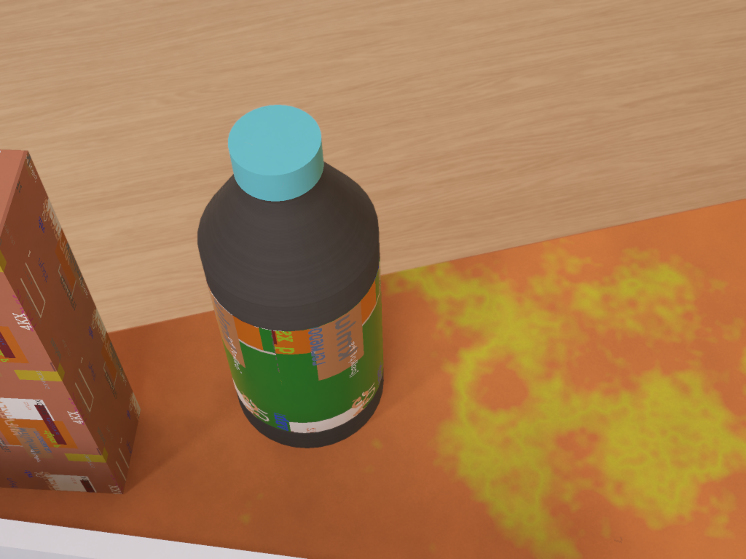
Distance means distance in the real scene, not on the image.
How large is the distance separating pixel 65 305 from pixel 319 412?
115 mm

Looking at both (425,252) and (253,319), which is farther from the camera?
(425,252)

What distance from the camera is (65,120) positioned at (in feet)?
4.70

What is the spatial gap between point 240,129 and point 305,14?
122.7 cm

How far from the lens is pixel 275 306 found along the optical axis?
0.37m

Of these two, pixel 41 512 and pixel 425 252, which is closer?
pixel 41 512

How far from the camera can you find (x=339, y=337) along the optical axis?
397 mm

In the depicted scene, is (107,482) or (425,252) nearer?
(107,482)

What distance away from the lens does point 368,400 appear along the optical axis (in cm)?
45.6

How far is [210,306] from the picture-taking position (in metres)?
1.26

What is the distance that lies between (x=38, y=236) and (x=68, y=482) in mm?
142

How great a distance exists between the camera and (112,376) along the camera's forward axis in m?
0.43

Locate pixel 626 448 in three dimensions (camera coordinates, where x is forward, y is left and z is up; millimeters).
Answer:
(460, -107, -72)

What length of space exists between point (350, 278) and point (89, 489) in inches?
6.29

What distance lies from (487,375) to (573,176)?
91.6cm

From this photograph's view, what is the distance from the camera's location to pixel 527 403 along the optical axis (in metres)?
0.47

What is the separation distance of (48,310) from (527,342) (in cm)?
22.2

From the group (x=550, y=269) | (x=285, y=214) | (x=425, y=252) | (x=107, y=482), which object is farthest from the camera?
(x=425, y=252)

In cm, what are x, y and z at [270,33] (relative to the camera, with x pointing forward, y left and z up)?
(151.4, 14.2, 34.3)

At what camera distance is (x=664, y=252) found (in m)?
0.52

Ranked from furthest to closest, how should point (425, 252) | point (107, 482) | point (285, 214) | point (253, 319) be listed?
point (425, 252), point (107, 482), point (253, 319), point (285, 214)

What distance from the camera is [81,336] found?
15.38 inches

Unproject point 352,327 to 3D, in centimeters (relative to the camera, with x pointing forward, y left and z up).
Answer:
(39.8, 0.8, -1.8)
